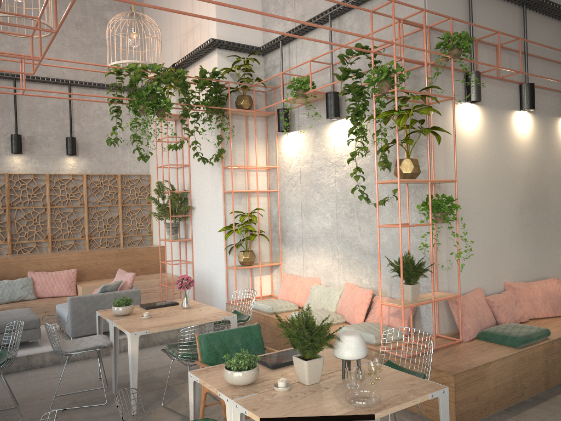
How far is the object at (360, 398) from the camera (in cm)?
293.9
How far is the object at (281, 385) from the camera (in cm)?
320.4
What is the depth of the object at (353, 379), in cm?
318.0
